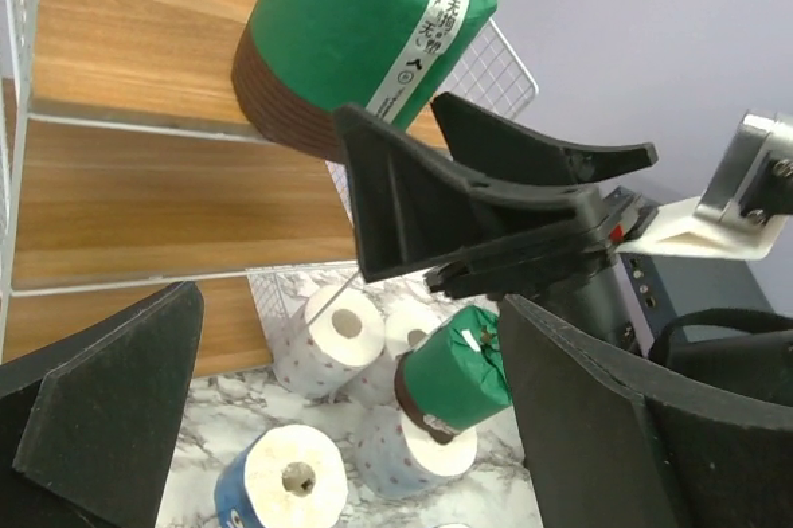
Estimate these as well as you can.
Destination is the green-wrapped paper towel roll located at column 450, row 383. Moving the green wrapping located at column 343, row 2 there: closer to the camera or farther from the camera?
farther
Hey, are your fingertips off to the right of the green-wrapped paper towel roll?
No
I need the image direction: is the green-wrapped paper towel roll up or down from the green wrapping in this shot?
down
